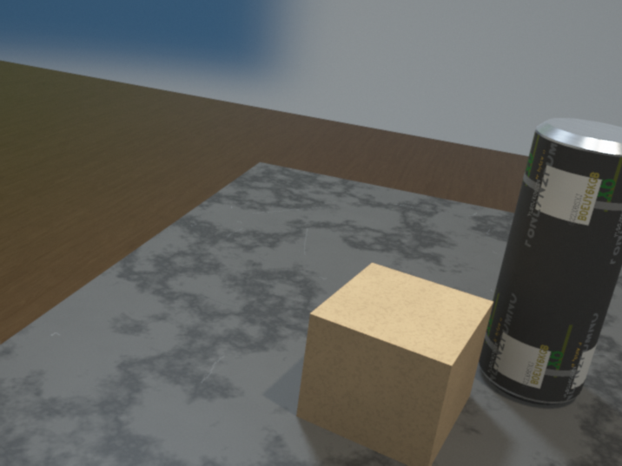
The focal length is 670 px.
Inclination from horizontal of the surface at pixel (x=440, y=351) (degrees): 0 deg
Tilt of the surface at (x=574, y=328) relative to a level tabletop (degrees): 90 deg
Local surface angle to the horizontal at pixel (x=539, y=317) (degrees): 90 deg
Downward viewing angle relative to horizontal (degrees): 22 deg
